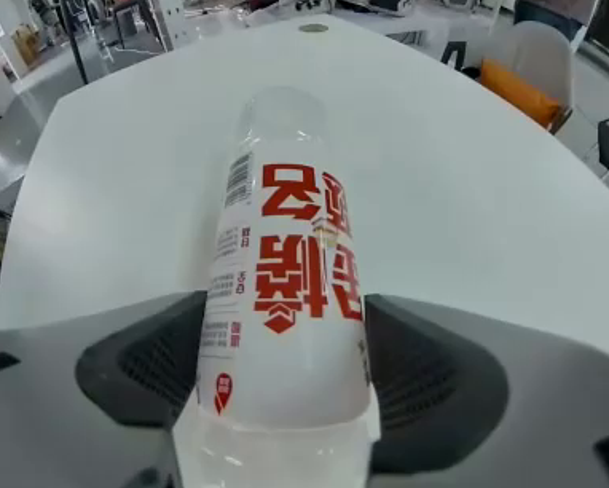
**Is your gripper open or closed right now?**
Partly open, with its fingers around an object.

**From this vantage point, how far off is the surface at (193, 58), in centimeters? Use a full sentence.**
The camera is separated from the surface at (193, 58) by 29.3 centimetres.

**distance from camera to the spot at (286, 257), in centimeters? Use a full sentence.**
The distance from the camera to the spot at (286, 257) comes out to 8.4 centimetres.

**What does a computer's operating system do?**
It manages the computer's hardware and lets other programs run on it.

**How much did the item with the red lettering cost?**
I can't tell its price from the photo.

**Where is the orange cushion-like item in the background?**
It is on a pale chair at the upper right, beyond the white table.

